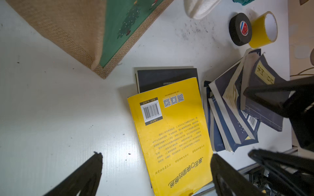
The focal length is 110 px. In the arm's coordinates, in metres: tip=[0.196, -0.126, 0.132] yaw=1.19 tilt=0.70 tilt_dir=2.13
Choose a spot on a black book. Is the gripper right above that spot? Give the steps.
Black book: at (166, 79)
Spot straight below the gripper: (127, 131)
Error right in the image ≈ 0.073 m
Error up in the image ≈ 0.095 m
Image right, in the arm's axes = (cos(yaw), sin(yaw)) = (cos(1.19), sin(1.19)) = (0.372, 0.928)
Image up, in the arm's axes = (-sin(yaw), cos(yaw)) = (-0.928, 0.372)
Move = error right × image right + error up × image up = 0.073 × (0.372, 0.928) + 0.095 × (-0.928, 0.372) = (-0.061, 0.103) m
Target = tip + move = (0.196, -0.126) + (-0.061, 0.103) = (0.135, -0.023) m
Length of the move = √((-0.061)² + 0.103²) = 0.120 m
Lined up (within 0.02 m)? 0.120 ≥ 0.02, so no
